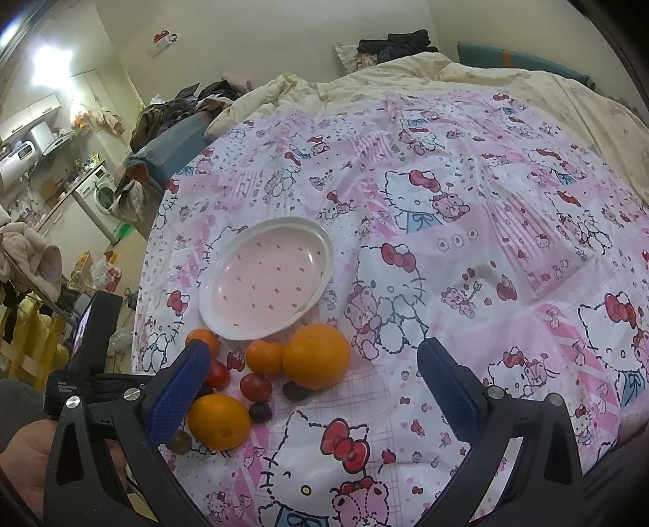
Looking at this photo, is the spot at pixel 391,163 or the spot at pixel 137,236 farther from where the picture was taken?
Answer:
spot at pixel 137,236
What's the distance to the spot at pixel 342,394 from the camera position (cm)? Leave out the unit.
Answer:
21
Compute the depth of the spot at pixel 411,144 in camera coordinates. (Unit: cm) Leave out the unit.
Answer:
40
